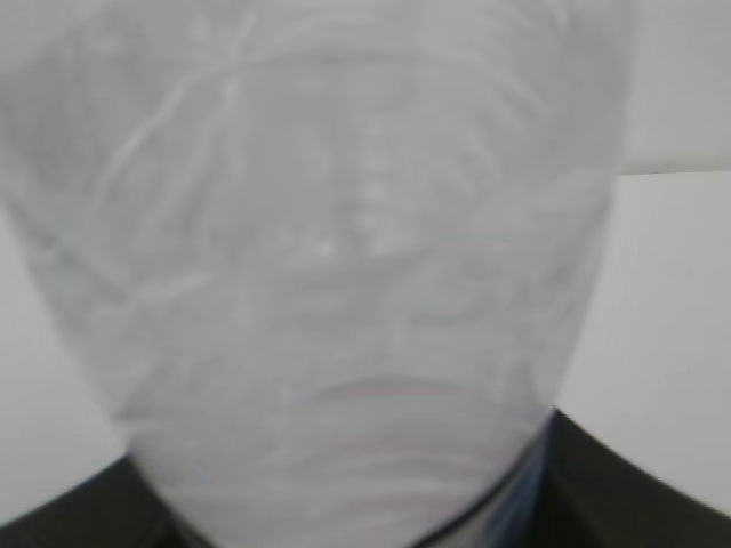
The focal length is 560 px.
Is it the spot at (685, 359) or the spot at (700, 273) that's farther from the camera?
the spot at (700, 273)
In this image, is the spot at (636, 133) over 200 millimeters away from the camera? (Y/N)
Y
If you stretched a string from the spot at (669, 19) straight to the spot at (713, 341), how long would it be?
200 millimeters
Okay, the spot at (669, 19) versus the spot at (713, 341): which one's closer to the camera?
the spot at (713, 341)
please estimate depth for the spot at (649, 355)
288 millimeters
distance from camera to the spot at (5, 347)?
316 millimeters
